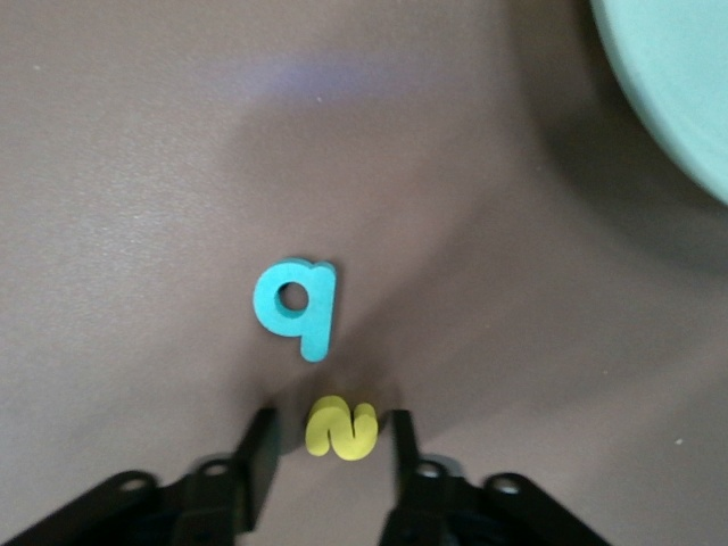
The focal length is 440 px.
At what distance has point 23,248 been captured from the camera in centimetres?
13.6

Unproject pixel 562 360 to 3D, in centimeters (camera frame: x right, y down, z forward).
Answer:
(7.0, 3.0, 15.6)

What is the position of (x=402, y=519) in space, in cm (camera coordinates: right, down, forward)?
(0.7, 5.1, 9.1)

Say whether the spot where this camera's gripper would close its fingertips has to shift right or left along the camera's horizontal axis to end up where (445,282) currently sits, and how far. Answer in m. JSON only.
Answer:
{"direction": "right", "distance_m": 0.037}

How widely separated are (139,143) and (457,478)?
131mm

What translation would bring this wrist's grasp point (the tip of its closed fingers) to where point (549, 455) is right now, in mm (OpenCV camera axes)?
(81, 9, 3)

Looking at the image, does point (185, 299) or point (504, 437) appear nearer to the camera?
point (185, 299)

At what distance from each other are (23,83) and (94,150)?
0.081 feet

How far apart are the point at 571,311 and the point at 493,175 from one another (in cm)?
5.5

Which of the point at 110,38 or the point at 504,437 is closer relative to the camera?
the point at 110,38

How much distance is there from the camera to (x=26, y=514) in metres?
0.161

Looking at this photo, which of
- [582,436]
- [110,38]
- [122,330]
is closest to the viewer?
[110,38]

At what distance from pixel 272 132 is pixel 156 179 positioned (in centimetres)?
3.8

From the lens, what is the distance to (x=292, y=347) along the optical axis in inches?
5.89

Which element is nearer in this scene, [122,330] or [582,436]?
[122,330]

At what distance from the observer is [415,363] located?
0.504 ft

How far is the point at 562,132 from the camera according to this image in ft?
0.441

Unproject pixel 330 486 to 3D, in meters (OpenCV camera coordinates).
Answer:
(-0.014, 0.080, 0.165)

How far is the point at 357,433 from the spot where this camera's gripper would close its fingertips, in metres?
0.015

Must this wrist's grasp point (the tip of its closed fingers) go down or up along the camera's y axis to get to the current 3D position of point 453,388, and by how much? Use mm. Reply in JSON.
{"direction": "up", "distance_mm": 19}

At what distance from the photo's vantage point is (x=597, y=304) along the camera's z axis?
0.496 ft

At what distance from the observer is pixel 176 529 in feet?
0.288

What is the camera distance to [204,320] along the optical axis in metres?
0.145

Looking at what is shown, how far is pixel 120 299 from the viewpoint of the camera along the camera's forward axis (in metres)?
0.142

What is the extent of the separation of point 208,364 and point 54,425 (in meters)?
0.060

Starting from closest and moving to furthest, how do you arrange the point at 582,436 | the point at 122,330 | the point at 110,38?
1. the point at 110,38
2. the point at 122,330
3. the point at 582,436

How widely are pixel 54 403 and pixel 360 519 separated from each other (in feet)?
0.388
